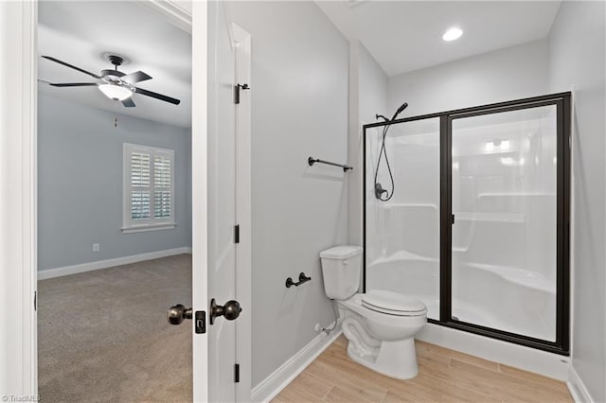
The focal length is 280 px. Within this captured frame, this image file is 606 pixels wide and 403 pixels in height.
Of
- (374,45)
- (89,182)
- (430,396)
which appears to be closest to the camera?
(430,396)

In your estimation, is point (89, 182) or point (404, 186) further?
point (89, 182)

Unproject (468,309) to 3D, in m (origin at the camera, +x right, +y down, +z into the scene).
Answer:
(1.36, 0.89, 2.34)

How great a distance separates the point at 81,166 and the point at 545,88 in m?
5.84

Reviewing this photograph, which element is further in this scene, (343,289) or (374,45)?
(374,45)

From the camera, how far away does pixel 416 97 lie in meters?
3.26

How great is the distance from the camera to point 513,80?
9.17 feet

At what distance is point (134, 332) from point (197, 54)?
262 centimetres

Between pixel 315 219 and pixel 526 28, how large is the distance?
98.5 inches

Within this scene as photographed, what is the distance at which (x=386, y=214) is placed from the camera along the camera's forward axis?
9.20ft

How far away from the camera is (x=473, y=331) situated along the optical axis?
2.13 metres

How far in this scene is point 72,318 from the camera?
8.98 ft

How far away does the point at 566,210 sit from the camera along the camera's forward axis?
1.85m

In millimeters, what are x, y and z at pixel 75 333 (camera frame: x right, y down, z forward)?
(-1959, 1136, 2449)

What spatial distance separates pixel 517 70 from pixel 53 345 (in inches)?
187

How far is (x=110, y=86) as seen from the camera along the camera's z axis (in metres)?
2.91

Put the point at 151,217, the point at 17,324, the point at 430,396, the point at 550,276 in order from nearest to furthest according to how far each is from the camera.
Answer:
the point at 17,324 < the point at 430,396 < the point at 550,276 < the point at 151,217

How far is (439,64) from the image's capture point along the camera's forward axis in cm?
311

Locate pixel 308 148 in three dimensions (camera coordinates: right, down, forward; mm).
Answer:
(37, -376, 2002)

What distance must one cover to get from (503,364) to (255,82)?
2488 millimetres

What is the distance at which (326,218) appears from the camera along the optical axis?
7.32 feet

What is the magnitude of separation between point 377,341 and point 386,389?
351mm

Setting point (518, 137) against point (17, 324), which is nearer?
point (17, 324)
